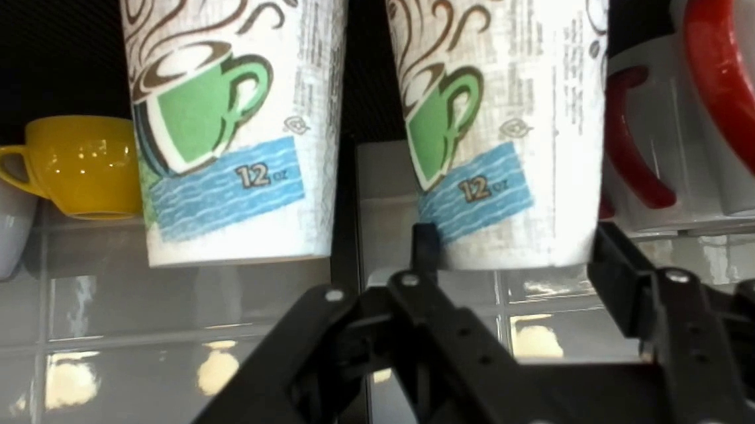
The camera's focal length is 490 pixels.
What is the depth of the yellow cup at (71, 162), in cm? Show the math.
Real span ≈ 7.1 cm
Opposite edges: (71, 115), (71, 216)
Span in the image = 216 − 115 = 101 px
Distance from the camera = focal length × real span / span in the image = 490 × 7.1 / 101 = 34.4 cm
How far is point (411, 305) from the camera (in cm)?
11.1
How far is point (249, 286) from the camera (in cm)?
42.5
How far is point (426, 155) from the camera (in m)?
0.165
